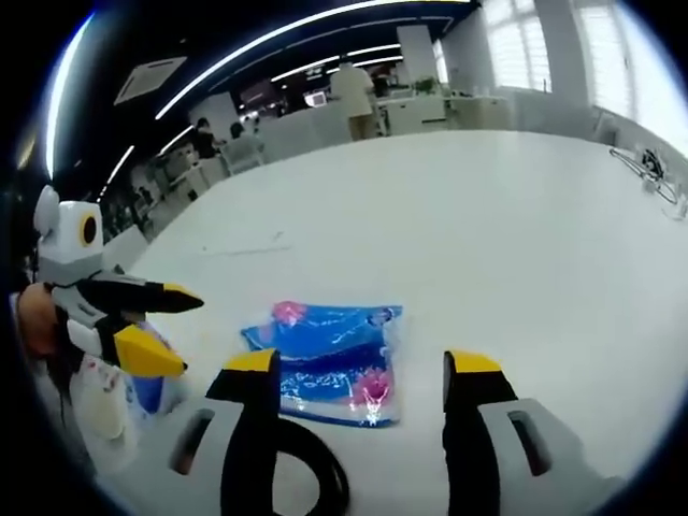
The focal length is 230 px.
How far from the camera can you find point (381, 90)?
3.249 metres

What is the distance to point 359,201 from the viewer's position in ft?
1.255

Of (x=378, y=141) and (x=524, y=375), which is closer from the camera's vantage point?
(x=524, y=375)

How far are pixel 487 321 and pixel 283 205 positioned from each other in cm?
42.6

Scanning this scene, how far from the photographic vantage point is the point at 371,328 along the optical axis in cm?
18.2

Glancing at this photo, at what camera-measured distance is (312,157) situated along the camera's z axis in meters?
0.747

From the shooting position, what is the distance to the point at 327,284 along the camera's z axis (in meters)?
0.250

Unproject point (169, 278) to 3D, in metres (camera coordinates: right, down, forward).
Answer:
(-0.393, 0.057, 0.359)

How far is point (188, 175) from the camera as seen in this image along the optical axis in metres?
3.256

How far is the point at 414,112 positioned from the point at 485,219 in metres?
2.701

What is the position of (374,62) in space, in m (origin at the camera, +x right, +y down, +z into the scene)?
(0.392, -3.921, 3.500)

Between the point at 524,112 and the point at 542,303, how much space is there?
295.1 centimetres

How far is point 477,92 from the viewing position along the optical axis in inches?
85.66

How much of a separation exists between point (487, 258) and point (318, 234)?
23.0 centimetres

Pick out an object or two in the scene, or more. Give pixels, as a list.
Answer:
- white-and-blue pack (118, 392)

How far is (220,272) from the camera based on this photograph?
1.059 feet

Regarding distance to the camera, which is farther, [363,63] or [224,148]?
[363,63]

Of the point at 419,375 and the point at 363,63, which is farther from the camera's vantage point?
the point at 363,63
